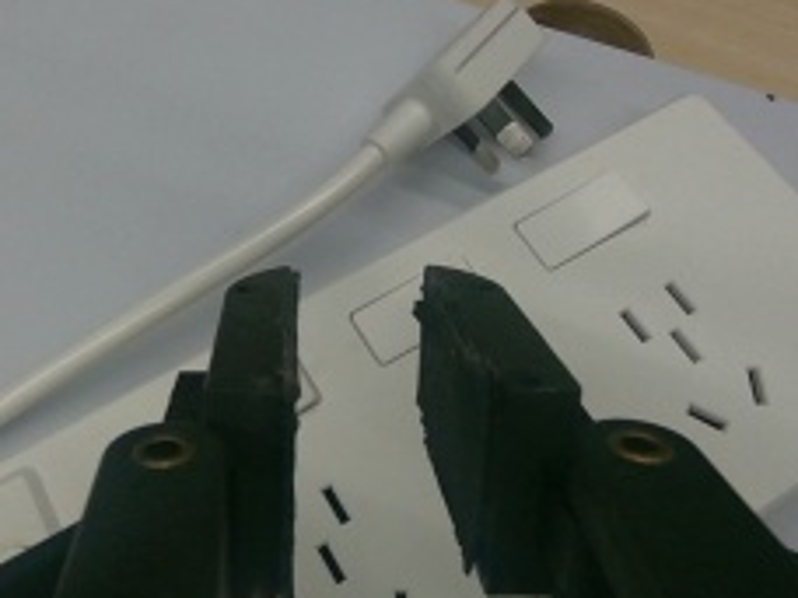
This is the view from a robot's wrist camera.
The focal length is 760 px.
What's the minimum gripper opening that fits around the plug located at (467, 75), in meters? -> I'd estimate 0.016 meters.
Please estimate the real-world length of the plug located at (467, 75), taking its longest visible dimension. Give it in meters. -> Around 0.048 meters long.
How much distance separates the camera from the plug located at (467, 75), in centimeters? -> About 17.8 centimeters.
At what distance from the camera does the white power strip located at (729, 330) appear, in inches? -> It's roughly 6.3 inches from the lens.
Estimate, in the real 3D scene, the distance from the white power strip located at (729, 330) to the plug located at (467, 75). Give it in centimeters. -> It's about 8.0 centimeters.
